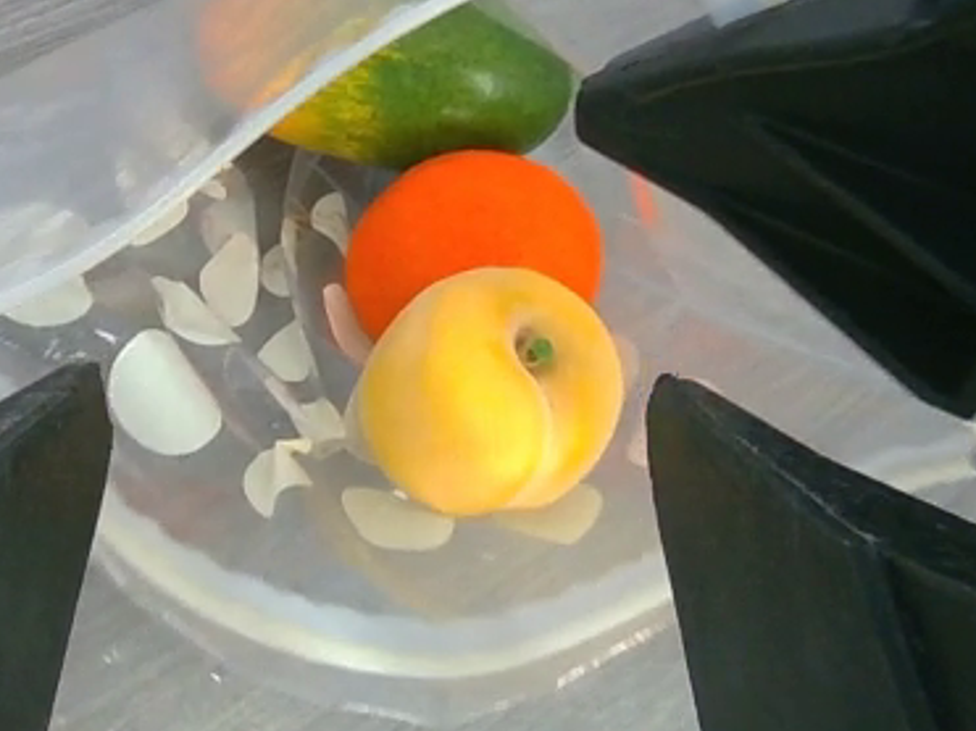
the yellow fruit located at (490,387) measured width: 59 mm
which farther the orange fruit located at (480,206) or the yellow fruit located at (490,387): the orange fruit
